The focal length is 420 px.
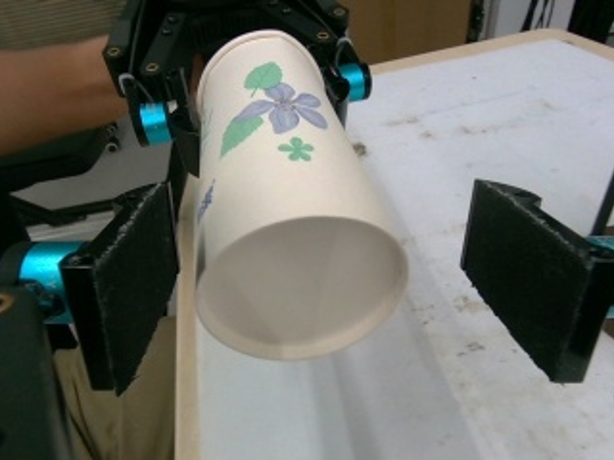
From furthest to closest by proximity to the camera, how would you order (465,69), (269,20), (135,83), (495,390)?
(465,69) → (495,390) → (269,20) → (135,83)

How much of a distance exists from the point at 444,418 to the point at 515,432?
3.2 centimetres

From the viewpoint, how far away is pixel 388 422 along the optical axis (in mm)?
216

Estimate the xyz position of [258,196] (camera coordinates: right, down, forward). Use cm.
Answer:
(-1.0, -0.7, 8.6)

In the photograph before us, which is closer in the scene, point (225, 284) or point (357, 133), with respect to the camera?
point (225, 284)

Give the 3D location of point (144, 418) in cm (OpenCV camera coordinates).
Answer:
(-12.9, 15.0, 32.4)

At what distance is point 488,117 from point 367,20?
5.145 feet

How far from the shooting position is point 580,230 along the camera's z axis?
303 mm

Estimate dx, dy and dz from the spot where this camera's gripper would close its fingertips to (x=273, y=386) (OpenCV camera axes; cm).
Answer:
(-2.3, 8.3, 12.5)

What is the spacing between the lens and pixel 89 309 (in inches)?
2.65

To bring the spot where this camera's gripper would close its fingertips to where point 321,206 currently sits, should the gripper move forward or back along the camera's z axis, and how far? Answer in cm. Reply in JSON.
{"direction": "back", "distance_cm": 3.0}

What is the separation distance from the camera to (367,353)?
0.247 meters

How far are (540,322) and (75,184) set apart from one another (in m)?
1.764

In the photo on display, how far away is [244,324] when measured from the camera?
97mm

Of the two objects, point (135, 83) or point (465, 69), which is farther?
point (465, 69)

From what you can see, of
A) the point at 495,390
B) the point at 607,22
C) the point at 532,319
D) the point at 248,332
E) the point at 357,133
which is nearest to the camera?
the point at 532,319

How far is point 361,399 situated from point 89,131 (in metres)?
0.347

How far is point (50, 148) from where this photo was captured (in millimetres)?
371

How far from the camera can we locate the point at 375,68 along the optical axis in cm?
61.7

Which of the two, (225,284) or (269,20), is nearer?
(225,284)

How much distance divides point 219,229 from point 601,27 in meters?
1.581

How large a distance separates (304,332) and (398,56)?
80.09 inches

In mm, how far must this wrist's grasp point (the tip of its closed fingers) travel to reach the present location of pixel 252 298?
26

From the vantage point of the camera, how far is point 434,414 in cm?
21.7

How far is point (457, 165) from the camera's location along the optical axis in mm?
382

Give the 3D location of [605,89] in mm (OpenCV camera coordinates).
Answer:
(320, -152, 460)

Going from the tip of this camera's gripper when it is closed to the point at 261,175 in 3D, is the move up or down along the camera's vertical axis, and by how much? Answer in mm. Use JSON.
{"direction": "up", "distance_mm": 18}
